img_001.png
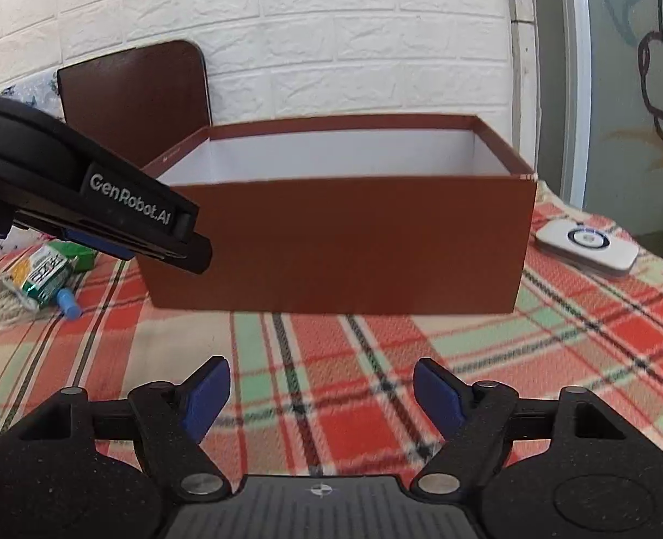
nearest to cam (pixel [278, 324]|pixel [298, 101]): pixel [278, 324]
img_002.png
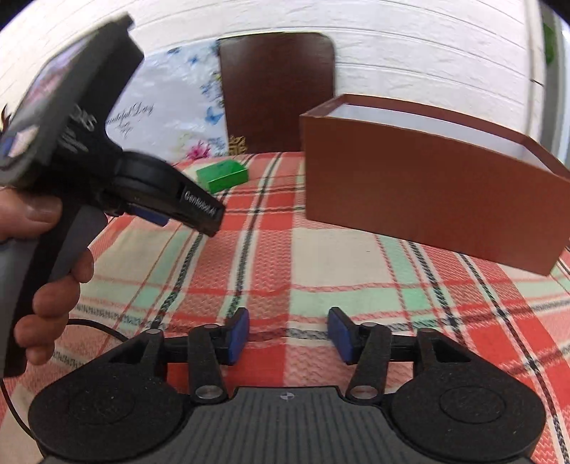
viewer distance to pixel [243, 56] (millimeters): 375
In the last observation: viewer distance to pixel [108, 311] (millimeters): 171
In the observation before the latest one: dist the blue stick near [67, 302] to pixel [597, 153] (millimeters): 853
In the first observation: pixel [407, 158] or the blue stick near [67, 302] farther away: pixel [407, 158]
